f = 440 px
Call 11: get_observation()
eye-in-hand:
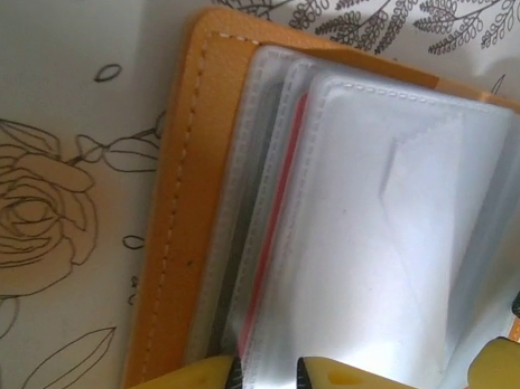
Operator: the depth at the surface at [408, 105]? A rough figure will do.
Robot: approx. 90 mm
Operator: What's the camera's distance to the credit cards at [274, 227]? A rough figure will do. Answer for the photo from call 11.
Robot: approx. 85 mm
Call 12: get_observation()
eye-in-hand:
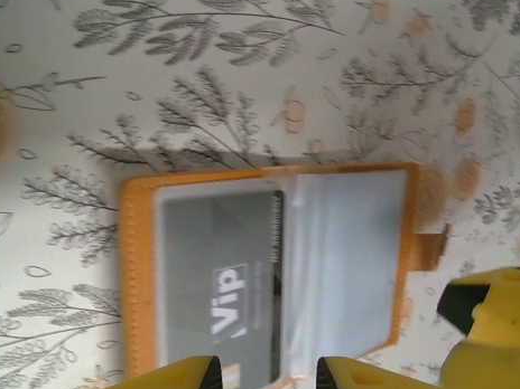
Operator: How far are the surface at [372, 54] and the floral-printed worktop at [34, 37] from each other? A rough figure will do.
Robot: approx. 143 mm
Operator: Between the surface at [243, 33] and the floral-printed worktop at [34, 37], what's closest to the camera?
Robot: the floral-printed worktop at [34, 37]
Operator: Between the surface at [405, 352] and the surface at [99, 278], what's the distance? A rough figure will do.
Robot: approx. 196 mm
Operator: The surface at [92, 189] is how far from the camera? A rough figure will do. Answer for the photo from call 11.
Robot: approx. 73 mm
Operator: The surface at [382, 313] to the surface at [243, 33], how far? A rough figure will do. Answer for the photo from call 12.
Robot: approx. 155 mm
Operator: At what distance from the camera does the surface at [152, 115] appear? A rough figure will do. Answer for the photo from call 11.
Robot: approx. 74 mm
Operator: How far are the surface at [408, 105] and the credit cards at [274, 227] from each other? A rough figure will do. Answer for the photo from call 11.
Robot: approx. 37 mm
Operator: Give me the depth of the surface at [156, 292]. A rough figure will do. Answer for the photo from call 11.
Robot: approx. 82 mm
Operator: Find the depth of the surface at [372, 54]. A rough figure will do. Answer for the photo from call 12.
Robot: approx. 207 mm
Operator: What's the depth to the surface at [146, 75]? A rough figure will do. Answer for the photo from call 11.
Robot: approx. 72 mm
